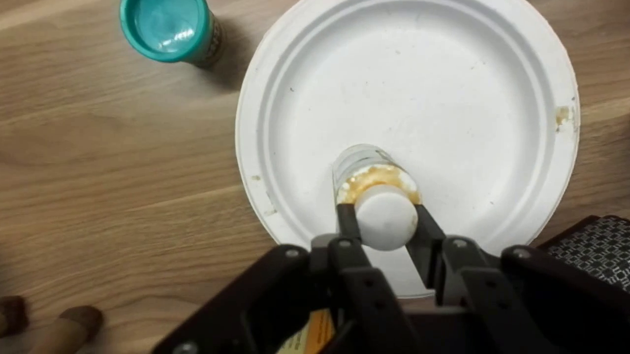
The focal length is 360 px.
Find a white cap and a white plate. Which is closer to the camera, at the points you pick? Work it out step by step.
White cap: at (387, 221), depth ≈ 15.0 cm
White plate: at (423, 98), depth ≈ 24.5 cm
Depths: 15.0 < 24.5
Answer: white cap
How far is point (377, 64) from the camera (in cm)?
24.4
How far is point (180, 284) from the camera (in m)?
0.282
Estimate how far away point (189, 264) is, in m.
0.279
